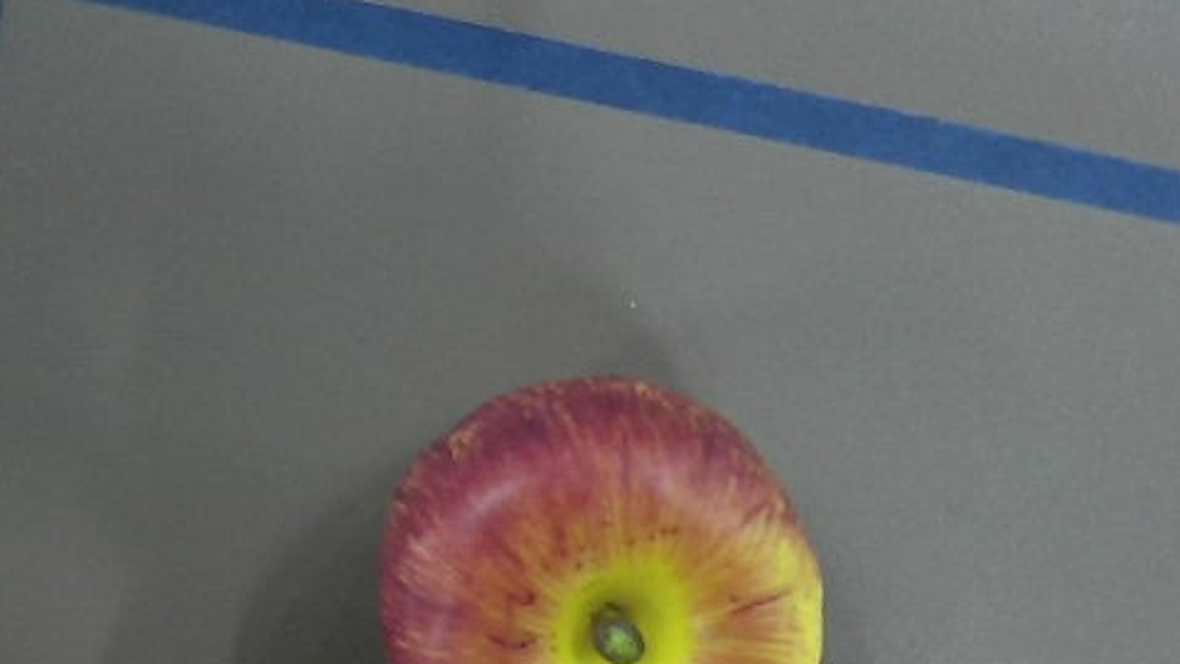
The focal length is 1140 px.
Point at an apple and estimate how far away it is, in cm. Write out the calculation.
Location: (601, 579)
Edges: (382, 607), (819, 607)
Apparent span = 819 - 382 = 437 px
Actual span ≈ 6.4 cm
Depth = focal length × actual span / apparent span = 1140 × 6.4 / 437 = 16.7 cm
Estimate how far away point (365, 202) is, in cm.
21.3
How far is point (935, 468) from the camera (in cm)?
22.0
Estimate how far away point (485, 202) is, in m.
0.213
